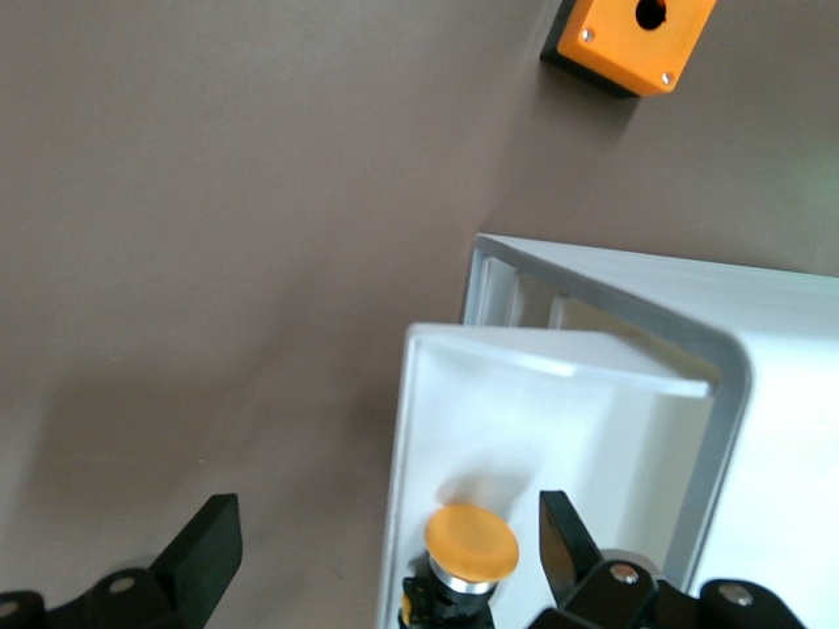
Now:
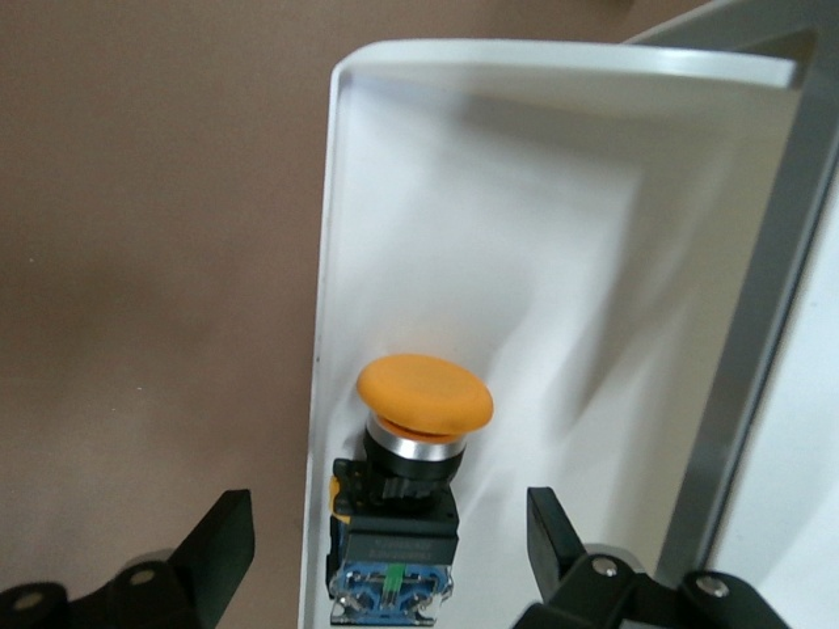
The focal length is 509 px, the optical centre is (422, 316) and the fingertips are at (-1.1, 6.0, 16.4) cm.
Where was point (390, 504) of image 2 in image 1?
[448, 621]
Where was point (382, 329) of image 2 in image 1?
[441, 489]
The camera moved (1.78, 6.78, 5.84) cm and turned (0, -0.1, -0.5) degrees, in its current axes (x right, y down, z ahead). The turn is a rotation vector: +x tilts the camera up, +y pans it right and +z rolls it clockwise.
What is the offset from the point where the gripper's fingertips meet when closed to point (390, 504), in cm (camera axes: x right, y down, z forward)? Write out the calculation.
In image 1: (448, 621)
Lens distortion: small
Corrected for the turn = (448, 621) rotated by (0, 0.1, 0.5) degrees = (446, 621)
Disparity in y = 621 - 504 = 117 px
Pixels from centre = 621 - 316 = 305 px
Depth = (focal length · move down - pixels from centre · move ahead) / disparity = (509 · 6.78 - 305 · 5.84) / 117 = (3451.02 - 1781.2) / 117 = 1669.82 / 117 = 14.3 cm
Right of the camera = (x - centre x) · depth / focal length = (390 - 422) · 14.3 / 509 = -0.9 cm
Down from the camera = (y - centre y) · depth / focal length = (504 - 316) · 14.3 / 509 = 5.3 cm
Offset = (right, down, depth) - fingertips = (-0.9, 5.3, 14.3) - (-1.1, 6.0, 16.4) = (0.2, -0.7, -2.1) cm
If I closed now, would that point be between the fingertips? yes
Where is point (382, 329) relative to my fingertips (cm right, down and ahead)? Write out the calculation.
In image 1: (441, 489)
Lens distortion: small
Corrected for the turn = (441, 489) rotated by (0, 0.1, 0.5) degrees = (440, 489)
Disparity in y = 489 - 329 = 160 px
Pixels from centre = 489 - 316 = 173 px
Depth = (focal length · move down - pixels from centre · move ahead) / disparity = (509 · 6.78 - 173 · 5.84) / 160 = (3451.02 - 1010.32) / 160 = 2440.7 / 160 = 15.3 cm
Right of the camera = (x - centre x) · depth / focal length = (382 - 422) · 15.3 / 509 = -1.2 cm
Down from the camera = (y - centre y) · depth / focal length = (329 - 316) · 15.3 / 509 = 0.4 cm
Offset = (right, down, depth) - fingertips = (-1.2, 0.4, 15.3) - (-1.1, 6.0, 16.4) = (-0.1, -5.6, -1.1) cm
If I closed now, would that point be between the fingertips? no
